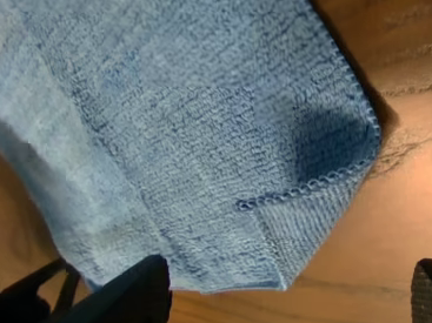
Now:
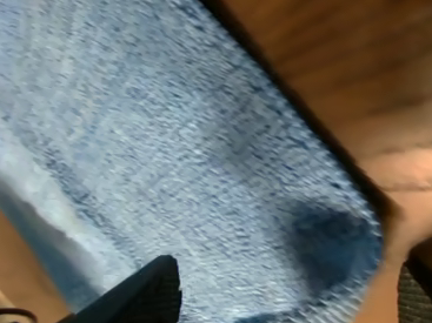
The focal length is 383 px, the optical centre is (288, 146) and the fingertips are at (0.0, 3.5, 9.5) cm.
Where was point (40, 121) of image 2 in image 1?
[75, 50]
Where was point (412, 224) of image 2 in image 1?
[407, 128]
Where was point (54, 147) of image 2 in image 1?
[82, 76]
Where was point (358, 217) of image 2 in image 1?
[363, 124]
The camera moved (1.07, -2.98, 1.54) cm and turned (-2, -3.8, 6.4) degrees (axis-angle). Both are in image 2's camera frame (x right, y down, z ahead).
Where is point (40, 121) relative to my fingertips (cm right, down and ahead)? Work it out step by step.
Same point in image 1: (75, 50)
Lens distortion: small
Corrected for the turn = (75, 50) rotated by (2, 3.8, -6.4) degrees = (96, 62)
Parallax in y = 62 - 121 = -59 px
Pixels from centre = 62 - 146 = -84 px
Depth = (focal length * move down - pixels from centre * move ahead) / parallax = (383 * (-2.98) - (-84) * 1.54) / (-59) = (-1141.34 - (-129.36)) / (-59) = -1011.98 / (-59) = 17.2 cm
Right of the camera = (x - centre x) * depth / focal length = (40 - 288) * 17.2 / 383 = -11.1 cm
Down from the camera = (y - centre y) * depth / focal length = (121 - 146) * 17.2 / 383 = -1.1 cm
Offset = (right, down, depth) - fingertips = (-11.1, -1.1, 17.2) - (0.0, 3.5, 9.5) = (-11.1, -4.6, 7.7) cm
If I closed now, would that point be between the fingertips? no
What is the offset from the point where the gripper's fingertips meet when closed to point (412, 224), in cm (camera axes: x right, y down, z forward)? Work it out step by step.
Same point in image 1: (407, 128)
Lens distortion: small
Corrected for the turn = (407, 128) rotated by (2, 3.8, -6.4) degrees = (432, 99)
Parallax in y = 99 - 224 = -125 px
Pixels from centre = 99 - 146 = -47 px
Depth = (focal length * move down - pixels from centre * move ahead) / parallax = (383 * (-2.98) - (-47) * 1.54) / (-125) = (-1141.34 - (-72.38)) / (-125) = -1068.96 / (-125) = 8.6 cm
Right of the camera = (x - centre x) * depth / focal length = (412 - 288) * 8.6 / 383 = 2.8 cm
Down from the camera = (y - centre y) * depth / focal length = (224 - 146) * 8.6 / 383 = 1.8 cm
Offset = (right, down, depth) - fingertips = (2.8, 1.8, 8.6) - (0.0, 3.5, 9.5) = (2.8, -1.7, -0.9) cm
If I closed now, would that point be between the fingertips? no
